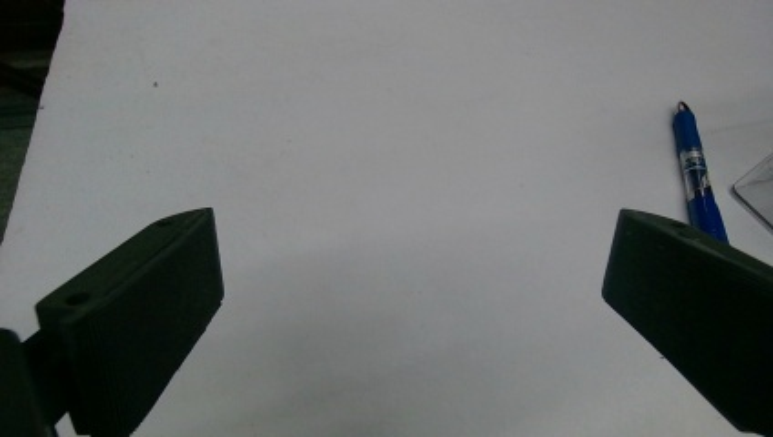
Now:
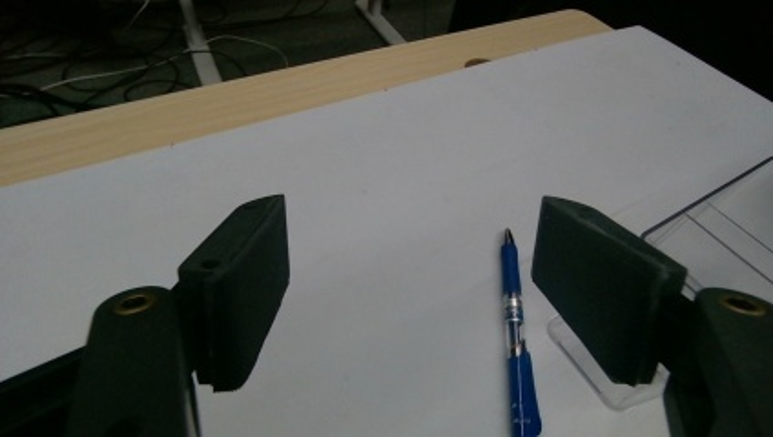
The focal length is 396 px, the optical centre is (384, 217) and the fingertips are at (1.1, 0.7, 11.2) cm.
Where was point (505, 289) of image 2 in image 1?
[681, 146]
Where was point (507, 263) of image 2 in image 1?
[684, 127]
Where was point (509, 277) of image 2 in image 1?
[687, 138]
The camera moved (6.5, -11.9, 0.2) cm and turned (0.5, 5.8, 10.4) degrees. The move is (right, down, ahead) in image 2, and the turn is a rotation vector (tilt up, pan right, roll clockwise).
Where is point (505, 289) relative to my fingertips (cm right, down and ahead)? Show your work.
Same point in image 1: (681, 146)
Lens distortion: small
Without the rotation = (681, 146) rotated by (-0.5, -5.8, -10.4) degrees = (607, 109)
Disparity in y = 109 - 289 = -180 px
Pixels from centre = 109 - 217 = -108 px
Depth = (focal length * move down - pixels from centre * move ahead) / disparity = (396 * (-11.9) - (-108) * 0.2) / (-180) = (-4712.4 - (-21.6)) / (-180) = -4690.8 / (-180) = 26.1 cm
Right of the camera = (x - centre x) * depth / focal length = (505 - 384) * 26.1 / 396 = 8.0 cm
Down from the camera = (y - centre y) * depth / focal length = (289 - 217) * 26.1 / 396 = 4.7 cm
From the fingertips = (right, down, depth) - fingertips = (8.0, 4.7, 26.1) - (1.1, 0.7, 11.2) = (6.9, 4.0, 14.9) cm
If I closed now, would that point be between the fingertips? no
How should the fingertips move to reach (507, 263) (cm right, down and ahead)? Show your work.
Same point in image 1: (684, 127)
Lens distortion: small
Without the rotation = (684, 127) rotated by (-0.5, -5.8, -10.4) degrees = (606, 91)
Disparity in y = 91 - 263 = -172 px
Pixels from centre = 91 - 217 = -126 px
Depth = (focal length * move down - pixels from centre * move ahead) / disparity = (396 * (-11.9) - (-126) * 0.2) / (-172) = (-4712.4 - (-25.2)) / (-172) = -4687.2 / (-172) = 27.3 cm
Right of the camera = (x - centre x) * depth / focal length = (507 - 384) * 27.3 / 396 = 8.5 cm
Down from the camera = (y - centre y) * depth / focal length = (263 - 217) * 27.3 / 396 = 3.2 cm
From the fingertips = (right, down, depth) - fingertips = (8.5, 3.2, 27.3) - (1.1, 0.7, 11.2) = (7.4, 2.5, 16.1) cm
If I closed now, would that point be between the fingertips? no
